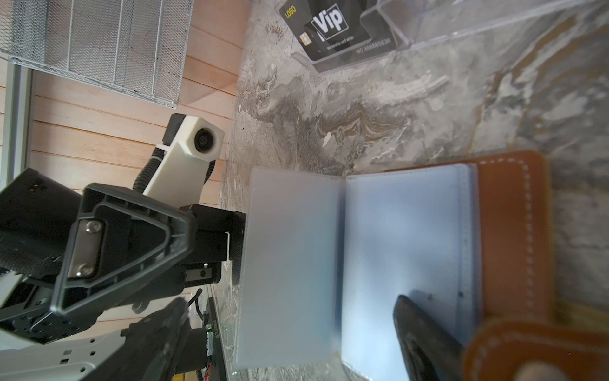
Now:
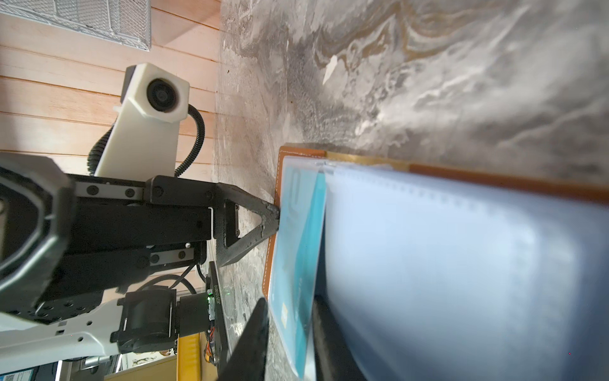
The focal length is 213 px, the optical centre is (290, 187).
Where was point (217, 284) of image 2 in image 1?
[215, 319]
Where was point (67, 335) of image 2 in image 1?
[70, 365]
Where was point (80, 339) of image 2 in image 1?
[82, 370]
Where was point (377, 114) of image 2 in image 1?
[353, 165]
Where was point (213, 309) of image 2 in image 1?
[212, 344]
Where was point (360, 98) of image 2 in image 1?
[344, 157]
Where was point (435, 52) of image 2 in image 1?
[377, 139]
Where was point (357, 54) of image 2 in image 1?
[342, 133]
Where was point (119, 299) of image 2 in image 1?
[122, 329]
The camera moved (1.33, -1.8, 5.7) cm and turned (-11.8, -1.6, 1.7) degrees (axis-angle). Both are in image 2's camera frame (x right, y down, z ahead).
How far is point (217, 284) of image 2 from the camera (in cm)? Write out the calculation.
Same point in image 1: (215, 319)
Lens distortion: small, but non-square pixels can throw off triangulation
Estimated depth ≈ 42.0 cm
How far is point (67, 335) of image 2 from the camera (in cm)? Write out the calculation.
Same point in image 1: (70, 365)
Lens distortion: small, but non-square pixels can throw off triangulation
Estimated depth ≈ 28.6 cm
